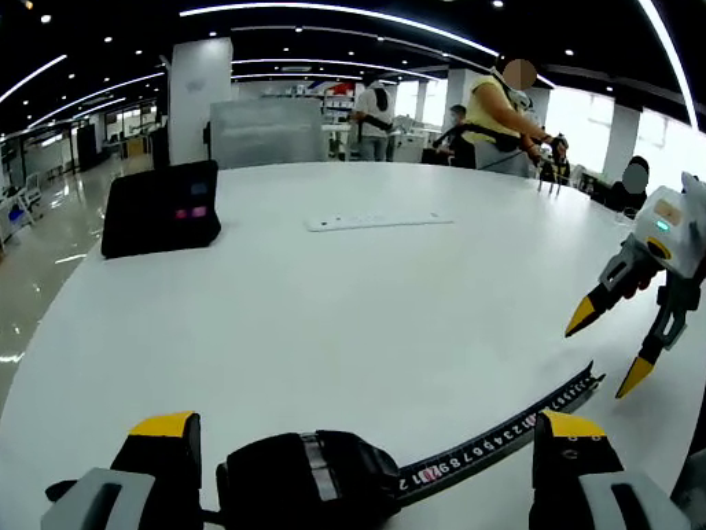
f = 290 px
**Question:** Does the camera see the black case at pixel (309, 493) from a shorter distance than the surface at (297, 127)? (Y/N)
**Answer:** Y

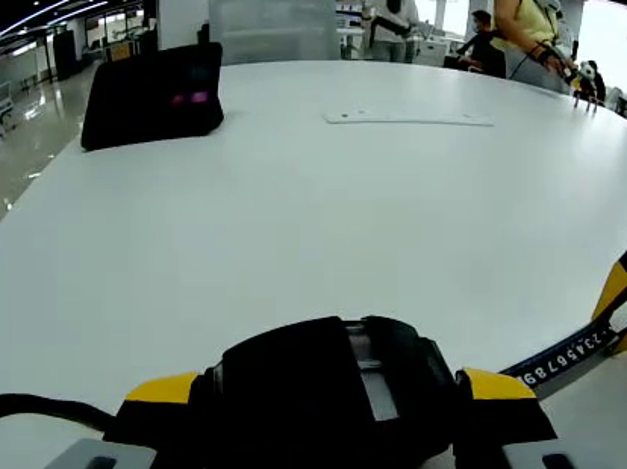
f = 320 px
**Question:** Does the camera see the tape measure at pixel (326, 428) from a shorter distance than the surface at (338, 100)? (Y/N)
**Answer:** Y

